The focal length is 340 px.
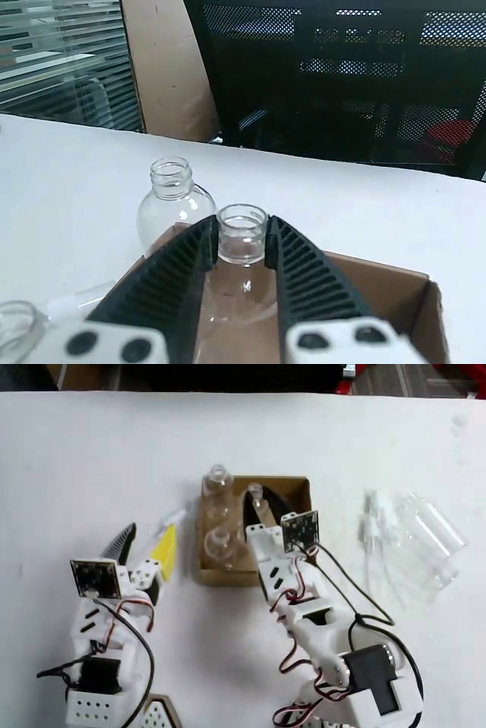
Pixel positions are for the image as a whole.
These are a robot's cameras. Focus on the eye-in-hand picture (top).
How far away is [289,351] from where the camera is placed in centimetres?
7.2

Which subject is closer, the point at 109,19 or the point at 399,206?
the point at 399,206

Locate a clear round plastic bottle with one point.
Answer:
[243, 242]

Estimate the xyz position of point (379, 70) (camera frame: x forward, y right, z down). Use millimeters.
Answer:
(576, 217, -188)

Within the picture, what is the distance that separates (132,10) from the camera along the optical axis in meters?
1.314

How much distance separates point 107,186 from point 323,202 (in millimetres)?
270

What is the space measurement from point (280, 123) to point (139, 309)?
0.647 meters

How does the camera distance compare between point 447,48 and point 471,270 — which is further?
point 447,48

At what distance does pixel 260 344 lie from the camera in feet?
0.741

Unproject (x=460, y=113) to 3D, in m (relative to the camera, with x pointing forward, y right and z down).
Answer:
(0.583, 0.356, -0.117)

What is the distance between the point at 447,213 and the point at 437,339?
0.231 meters

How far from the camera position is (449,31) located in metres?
0.509

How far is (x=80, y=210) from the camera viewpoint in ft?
1.283

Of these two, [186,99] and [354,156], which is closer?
[354,156]

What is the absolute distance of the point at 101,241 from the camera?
1.116 feet

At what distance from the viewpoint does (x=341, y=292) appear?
0.090 meters

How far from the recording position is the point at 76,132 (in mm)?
576

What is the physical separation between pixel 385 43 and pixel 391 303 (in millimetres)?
463
